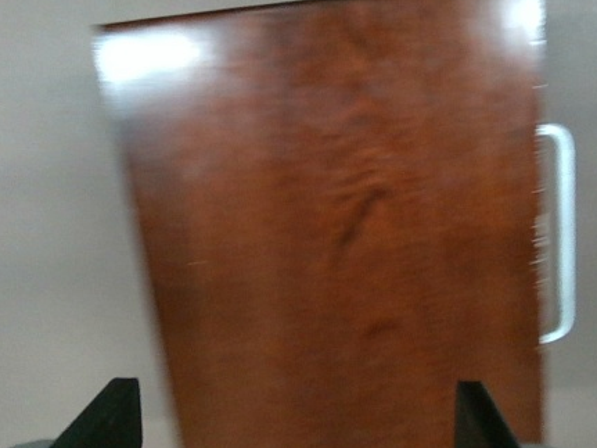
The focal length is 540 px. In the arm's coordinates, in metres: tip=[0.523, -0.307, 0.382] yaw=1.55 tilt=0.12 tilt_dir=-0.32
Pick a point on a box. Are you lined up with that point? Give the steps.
Box: at (341, 242)
Going straight down, the gripper lands at: (324, 247)
Gap right in the picture: about 0.011 m
Gap up in the picture: about 0.003 m
Picture right, in the arm's axes = (cos(yaw), sin(yaw)) = (cos(1.55), sin(1.55)) = (0.021, 1.000)
Picture up, in the arm's axes = (-sin(yaw), cos(yaw)) = (-1.000, 0.021)
Move = gap right * picture right + gap up * picture up = 0.011 * (0.021, 1.000) + 0.003 * (-1.000, 0.021) = (-0.003, 0.011) m
New position = tip + move = (0.523, -0.307) + (-0.003, 0.011) = (0.520, -0.296) m
Length of the move = sqrt((-0.003)^2 + 0.011^2) = 0.011 m
Lined up (within 0.02 m)? 0.011 < 0.02, so yes
